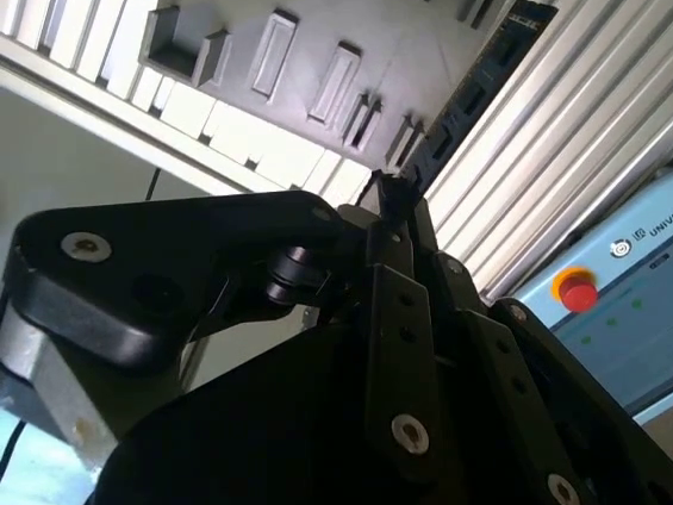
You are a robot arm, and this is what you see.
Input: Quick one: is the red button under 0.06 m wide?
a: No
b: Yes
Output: b: Yes
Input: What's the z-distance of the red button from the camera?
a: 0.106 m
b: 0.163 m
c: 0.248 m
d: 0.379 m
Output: d: 0.379 m
